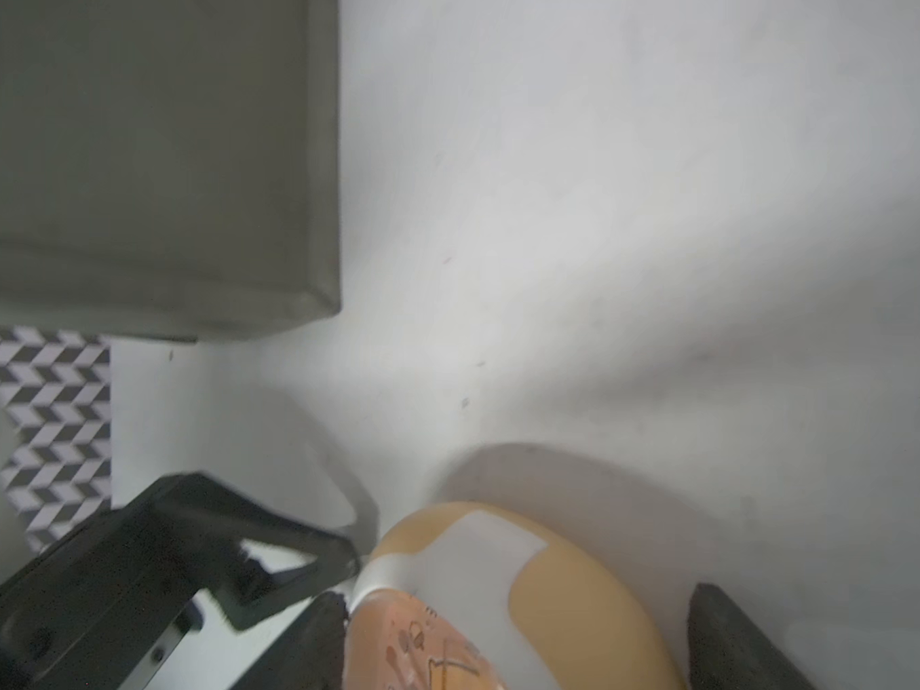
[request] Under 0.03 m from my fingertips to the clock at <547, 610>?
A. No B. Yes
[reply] B
